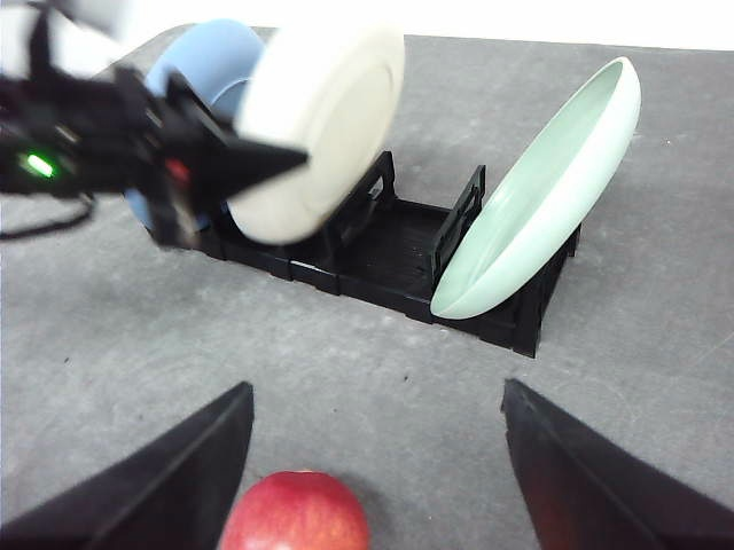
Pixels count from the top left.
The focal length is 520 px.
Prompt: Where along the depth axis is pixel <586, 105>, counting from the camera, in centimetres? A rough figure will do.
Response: 34

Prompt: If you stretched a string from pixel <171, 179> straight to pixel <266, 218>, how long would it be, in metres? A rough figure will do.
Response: 0.07

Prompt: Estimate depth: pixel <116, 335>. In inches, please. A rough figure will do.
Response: 18

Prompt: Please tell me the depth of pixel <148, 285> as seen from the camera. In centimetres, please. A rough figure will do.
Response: 50

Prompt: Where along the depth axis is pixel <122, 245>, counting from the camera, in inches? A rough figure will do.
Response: 22

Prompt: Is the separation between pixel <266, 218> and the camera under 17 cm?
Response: no

